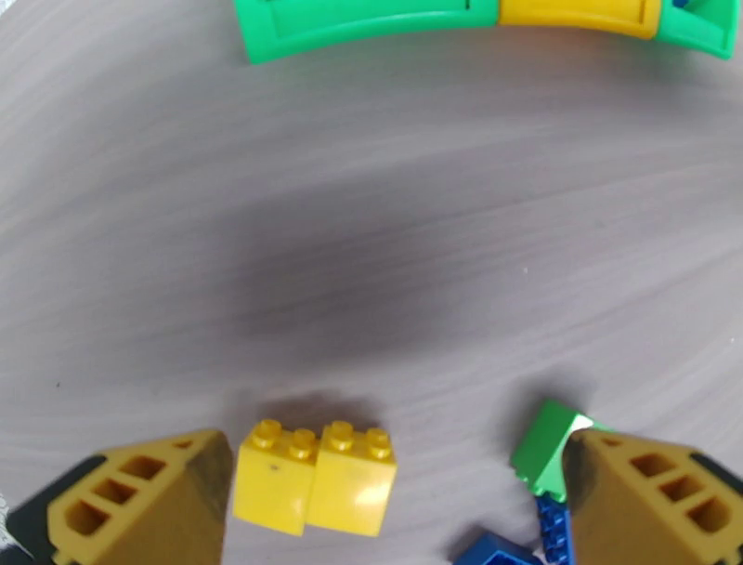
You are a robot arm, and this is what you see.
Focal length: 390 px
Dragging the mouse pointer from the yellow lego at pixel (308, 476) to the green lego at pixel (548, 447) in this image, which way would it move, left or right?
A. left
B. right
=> B.
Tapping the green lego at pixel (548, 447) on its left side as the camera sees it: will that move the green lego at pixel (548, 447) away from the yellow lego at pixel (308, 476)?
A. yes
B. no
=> A.
